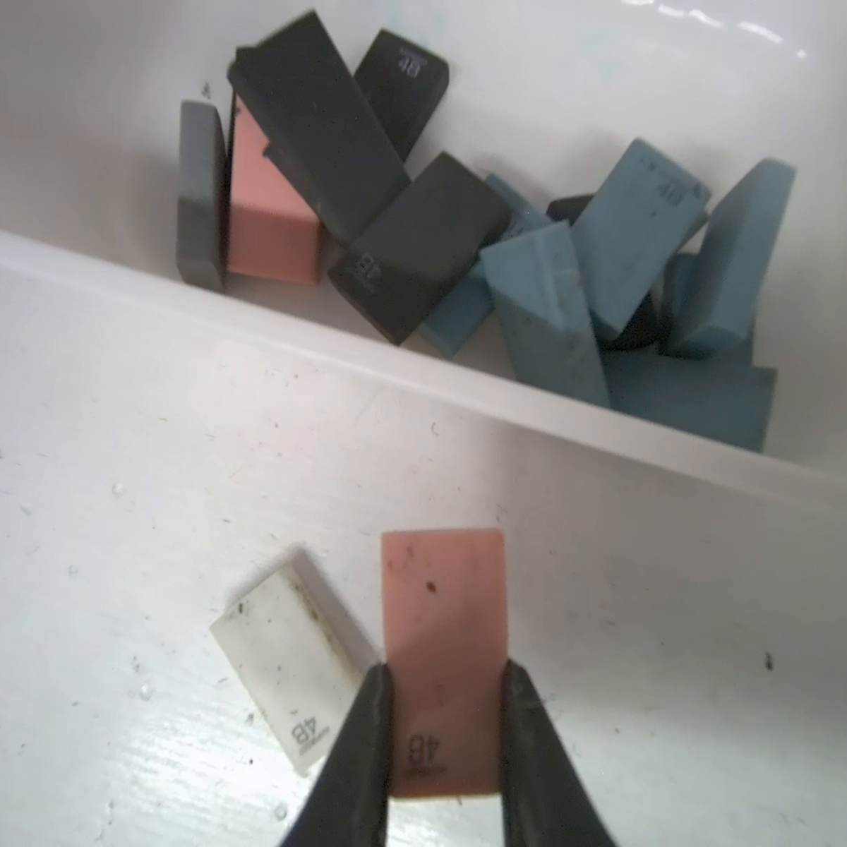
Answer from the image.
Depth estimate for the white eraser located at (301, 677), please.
roughly 12.8 centimetres
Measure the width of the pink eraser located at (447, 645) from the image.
roughly 2.2 centimetres
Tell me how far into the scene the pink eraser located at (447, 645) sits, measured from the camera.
roughly 9.0 centimetres
